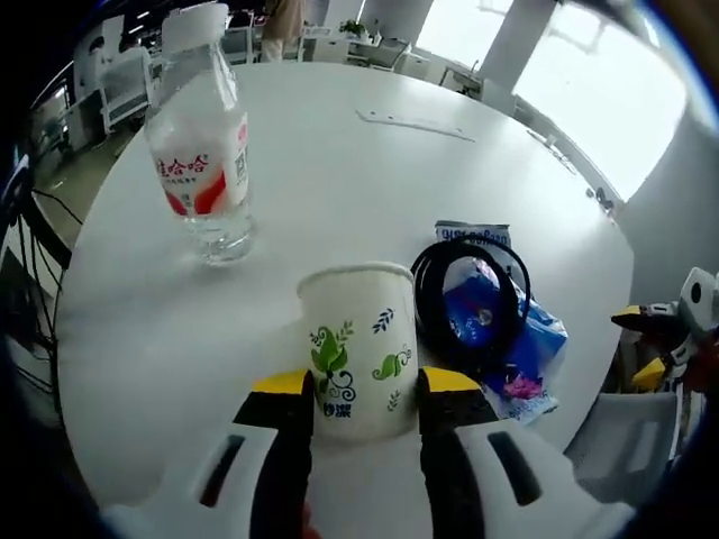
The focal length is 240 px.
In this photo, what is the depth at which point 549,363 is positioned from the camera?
147 mm

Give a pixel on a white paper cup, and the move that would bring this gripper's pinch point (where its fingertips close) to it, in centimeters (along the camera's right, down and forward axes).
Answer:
[360, 348], offset (0.0, -1.8, -3.3)

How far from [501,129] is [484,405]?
987mm

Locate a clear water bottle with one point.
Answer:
(208,168)

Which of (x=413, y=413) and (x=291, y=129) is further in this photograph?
(x=291, y=129)

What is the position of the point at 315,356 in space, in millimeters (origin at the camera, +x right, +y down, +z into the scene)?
(-23, 40, 100)

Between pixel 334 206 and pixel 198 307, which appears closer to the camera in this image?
pixel 198 307

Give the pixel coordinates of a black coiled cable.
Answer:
(472, 294)

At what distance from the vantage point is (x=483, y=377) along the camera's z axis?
15.4 cm

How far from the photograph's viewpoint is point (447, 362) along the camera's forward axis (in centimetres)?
16.7

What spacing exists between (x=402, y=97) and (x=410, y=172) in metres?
0.410

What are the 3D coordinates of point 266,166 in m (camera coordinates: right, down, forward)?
(-0.114, -0.115, 0.235)

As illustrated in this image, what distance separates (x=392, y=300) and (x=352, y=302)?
0.69 inches

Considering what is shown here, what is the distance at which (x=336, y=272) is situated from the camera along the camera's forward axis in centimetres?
10.0

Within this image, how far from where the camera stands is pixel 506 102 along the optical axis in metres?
1.139

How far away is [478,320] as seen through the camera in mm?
178

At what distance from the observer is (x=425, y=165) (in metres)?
0.317

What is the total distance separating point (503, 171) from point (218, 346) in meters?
0.552

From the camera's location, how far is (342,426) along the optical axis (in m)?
0.085

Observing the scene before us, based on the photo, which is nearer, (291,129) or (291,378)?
(291,378)
